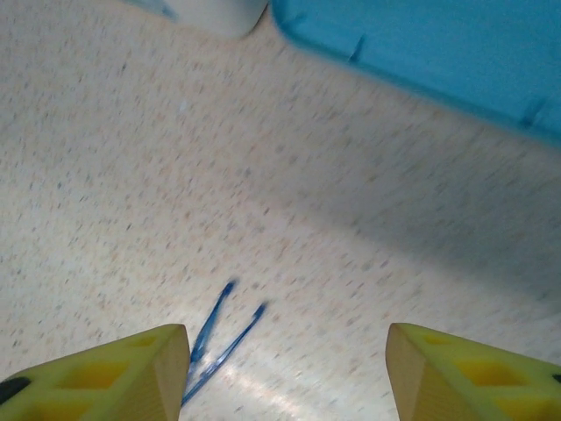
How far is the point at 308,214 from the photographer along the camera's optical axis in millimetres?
217

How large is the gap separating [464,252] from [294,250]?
98 millimetres

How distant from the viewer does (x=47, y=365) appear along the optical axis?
68mm

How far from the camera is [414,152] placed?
0.676ft

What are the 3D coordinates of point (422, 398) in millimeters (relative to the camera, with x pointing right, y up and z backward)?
(29, -38, -71)

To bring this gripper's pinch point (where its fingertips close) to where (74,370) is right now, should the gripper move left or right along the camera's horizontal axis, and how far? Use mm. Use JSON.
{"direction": "left", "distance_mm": 43}

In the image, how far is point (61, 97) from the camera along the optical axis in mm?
275

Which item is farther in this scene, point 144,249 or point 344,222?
point 144,249

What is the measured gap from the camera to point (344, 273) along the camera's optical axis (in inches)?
8.17

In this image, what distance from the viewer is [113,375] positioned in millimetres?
70

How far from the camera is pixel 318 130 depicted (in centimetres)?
22.1

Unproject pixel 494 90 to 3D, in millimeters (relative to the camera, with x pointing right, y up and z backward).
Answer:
(122, 71, -195)

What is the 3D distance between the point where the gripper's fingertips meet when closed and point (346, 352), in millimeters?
124

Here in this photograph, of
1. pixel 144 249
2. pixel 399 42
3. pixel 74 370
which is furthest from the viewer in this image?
pixel 144 249

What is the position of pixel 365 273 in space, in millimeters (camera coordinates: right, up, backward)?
(50, -35, -205)

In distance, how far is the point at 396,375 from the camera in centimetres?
8.6

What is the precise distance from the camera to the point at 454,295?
0.19 m

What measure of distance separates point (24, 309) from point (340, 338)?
239mm

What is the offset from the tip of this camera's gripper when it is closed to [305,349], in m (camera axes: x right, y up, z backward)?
(0.013, -0.047, -0.115)

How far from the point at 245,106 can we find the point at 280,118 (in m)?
0.03

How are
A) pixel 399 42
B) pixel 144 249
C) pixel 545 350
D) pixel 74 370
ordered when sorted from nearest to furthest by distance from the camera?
pixel 74 370, pixel 545 350, pixel 399 42, pixel 144 249

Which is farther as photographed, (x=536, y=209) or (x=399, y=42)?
(x=399, y=42)

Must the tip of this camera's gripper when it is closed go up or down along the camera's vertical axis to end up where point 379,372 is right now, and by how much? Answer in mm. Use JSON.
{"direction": "down", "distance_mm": 56}

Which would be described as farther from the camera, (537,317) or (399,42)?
(399,42)

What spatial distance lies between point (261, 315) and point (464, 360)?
15.9 centimetres

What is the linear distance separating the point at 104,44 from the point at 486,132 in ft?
0.93

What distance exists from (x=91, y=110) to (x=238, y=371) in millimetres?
223
